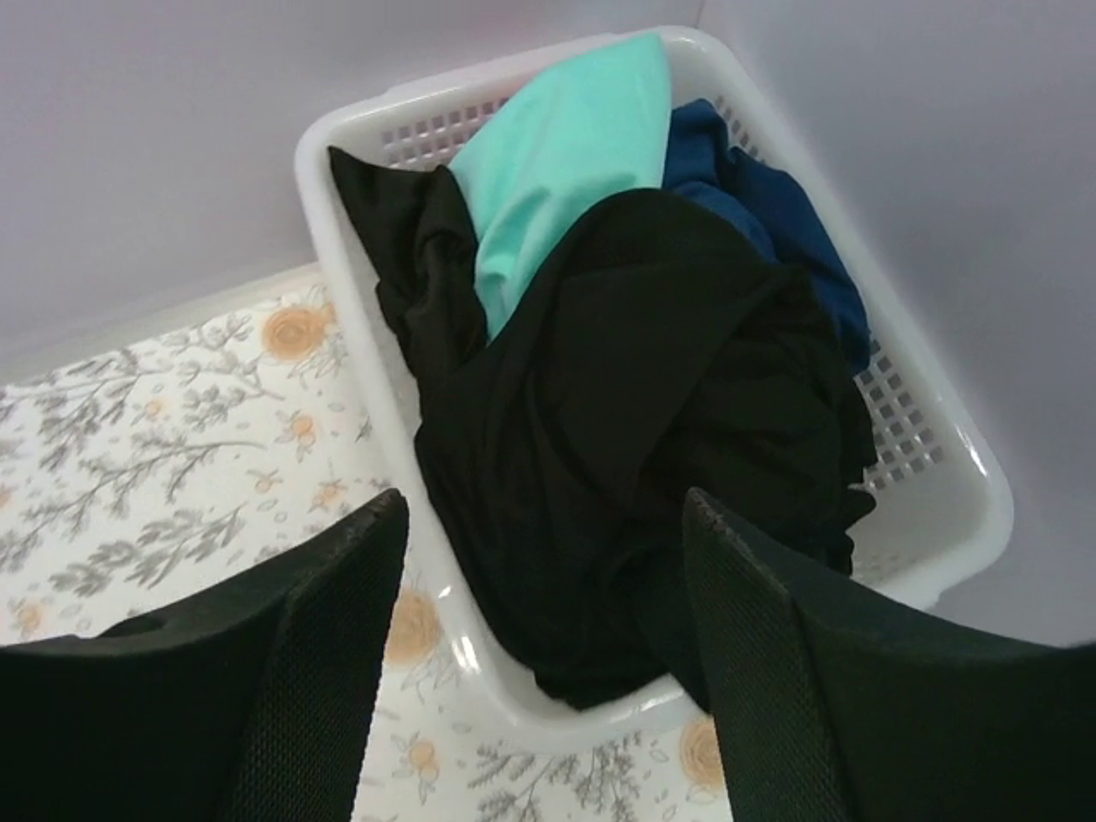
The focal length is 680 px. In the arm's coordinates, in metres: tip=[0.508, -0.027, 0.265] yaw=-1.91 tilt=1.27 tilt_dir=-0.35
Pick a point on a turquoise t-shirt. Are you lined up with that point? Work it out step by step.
Turquoise t-shirt: pixel (579, 137)
Spot straight below the gripper: (534, 599)
Gap right in the picture ≈ 0.019 m
Gap up in the picture ≈ 0.209 m
Picture right, in the arm's axes = (cos(yaw), sin(yaw)) = (cos(-1.91), sin(-1.91)) = (-0.333, -0.943)
Picture up, in the arm's axes = (-sin(yaw), cos(yaw)) = (0.943, -0.333)
Move = gap right × picture right + gap up × picture up = 0.019 × (-0.333, -0.943) + 0.209 × (0.943, -0.333) = (0.191, -0.088) m
New position = tip + move = (0.508, -0.027) + (0.191, -0.088) = (0.699, -0.115) m
Distance to move = √(0.191² + (-0.088)²) = 0.210 m
Lined up (within 0.02 m)? 0.210 ≥ 0.02, so no
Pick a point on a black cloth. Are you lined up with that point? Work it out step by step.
Black cloth: pixel (663, 360)
Spot straight below the gripper: (534, 599)
Gap right in the picture ≈ 0.047 m
Gap up in the picture ≈ 0.075 m
Picture right, in the arm's axes = (cos(yaw), sin(yaw)) = (cos(-1.91), sin(-1.91)) = (-0.333, -0.943)
Picture up, in the arm's axes = (-sin(yaw), cos(yaw)) = (0.943, -0.333)
Move = gap right × picture right + gap up × picture up = 0.047 × (-0.333, -0.943) + 0.075 × (0.943, -0.333) = (0.055, -0.069) m
New position = tip + move = (0.508, -0.027) + (0.055, -0.069) = (0.563, -0.096) m
Distance to move = √(0.055² + (-0.069)²) = 0.088 m
Lined up (within 0.02 m)? 0.088 ≥ 0.02, so no
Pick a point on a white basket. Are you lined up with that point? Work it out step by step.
White basket: pixel (942, 523)
Spot straight below the gripper: (534, 599)
Gap right in the picture ≈ 0.200 m
Gap up in the picture ≈ 0.039 m
Picture right, in the arm's axes = (cos(yaw), sin(yaw)) = (cos(-1.91), sin(-1.91)) = (-0.333, -0.943)
Picture up, in the arm's axes = (-sin(yaw), cos(yaw)) = (0.943, -0.333)
Move = gap right × picture right + gap up × picture up = 0.200 × (-0.333, -0.943) + 0.039 × (0.943, -0.333) = (-0.030, -0.202) m
New position = tip + move = (0.508, -0.027) + (-0.030, -0.202) = (0.478, -0.229) m
Distance to move = √((-0.030)² + (-0.202)²) = 0.204 m
Lined up (within 0.02 m)? 0.204 ≥ 0.02, so no
